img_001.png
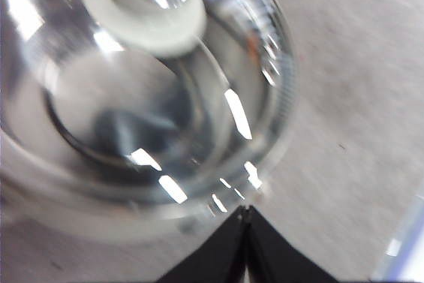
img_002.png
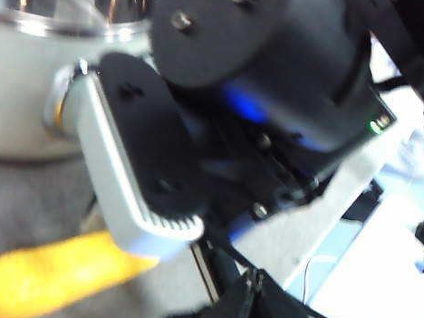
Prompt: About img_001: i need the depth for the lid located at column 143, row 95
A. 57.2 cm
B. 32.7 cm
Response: B

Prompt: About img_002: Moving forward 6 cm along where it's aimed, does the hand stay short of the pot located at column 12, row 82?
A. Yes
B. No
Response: A

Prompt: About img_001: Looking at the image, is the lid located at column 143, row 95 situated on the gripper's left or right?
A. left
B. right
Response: A

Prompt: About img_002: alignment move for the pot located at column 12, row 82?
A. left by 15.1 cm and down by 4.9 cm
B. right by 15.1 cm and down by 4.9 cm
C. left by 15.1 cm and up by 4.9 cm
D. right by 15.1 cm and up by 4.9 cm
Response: C

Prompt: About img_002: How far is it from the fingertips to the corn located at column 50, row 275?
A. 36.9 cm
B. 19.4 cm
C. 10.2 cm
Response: B

